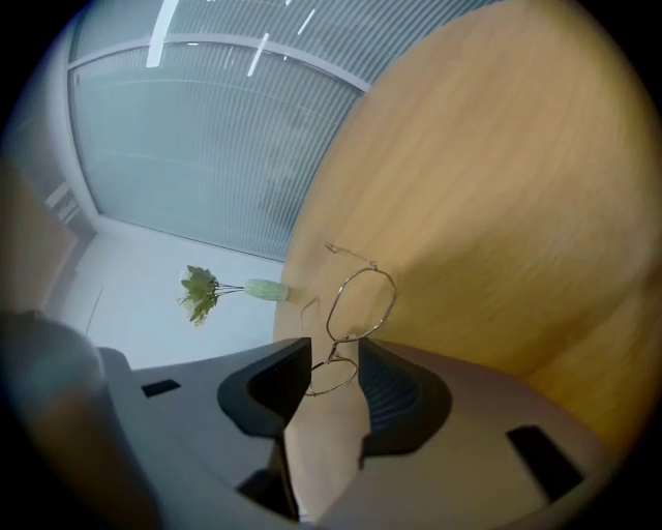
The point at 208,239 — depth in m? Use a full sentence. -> The distance from the camera to the point at 208,239 is 0.909 metres.
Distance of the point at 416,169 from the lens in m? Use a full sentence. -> Measured from the camera, the point at 416,169 is 0.113 metres away.
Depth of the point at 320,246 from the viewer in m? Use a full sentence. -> From where the picture was taken, the point at 320,246 is about 0.297 metres away.
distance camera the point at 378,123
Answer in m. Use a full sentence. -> Looking through the camera, the point at 378,123 is about 0.195 metres away.
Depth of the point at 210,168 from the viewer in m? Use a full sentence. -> The point at 210,168 sits 0.552 metres from the camera.
